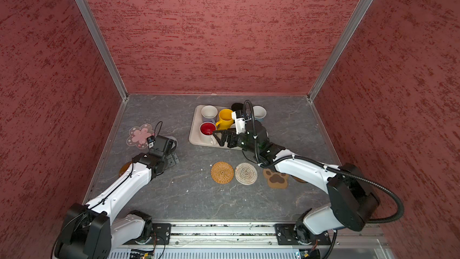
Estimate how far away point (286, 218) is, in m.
0.803
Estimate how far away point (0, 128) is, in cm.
53.1
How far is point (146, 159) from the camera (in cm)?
61.2
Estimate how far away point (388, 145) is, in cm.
73.4
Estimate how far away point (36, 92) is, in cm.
64.1
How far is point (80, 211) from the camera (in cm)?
41.9
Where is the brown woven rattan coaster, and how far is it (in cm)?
(222, 172), 91.8 cm
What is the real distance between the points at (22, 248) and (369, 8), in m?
1.530
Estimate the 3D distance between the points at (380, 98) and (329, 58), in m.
0.359
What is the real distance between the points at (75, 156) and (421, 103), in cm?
128.0
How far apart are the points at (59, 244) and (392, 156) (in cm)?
104.4
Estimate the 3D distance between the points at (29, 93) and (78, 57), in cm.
29.1
